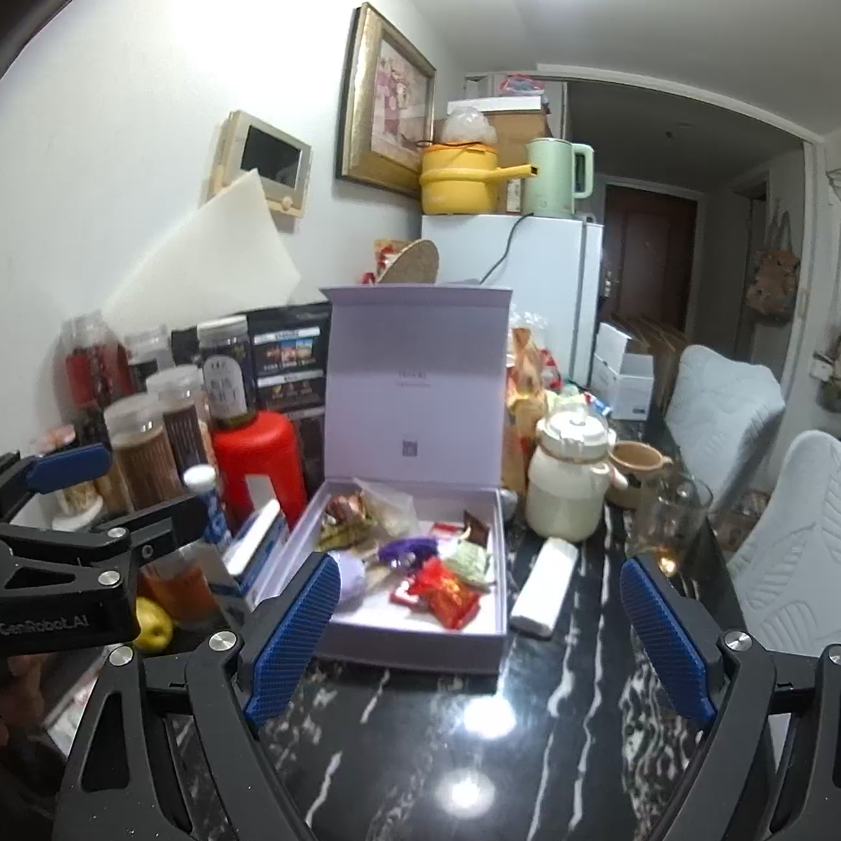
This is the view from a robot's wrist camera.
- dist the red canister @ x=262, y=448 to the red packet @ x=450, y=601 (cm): 24.5
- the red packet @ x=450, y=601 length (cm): 6.9
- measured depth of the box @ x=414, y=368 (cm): 47.2
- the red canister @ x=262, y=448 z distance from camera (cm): 37.3
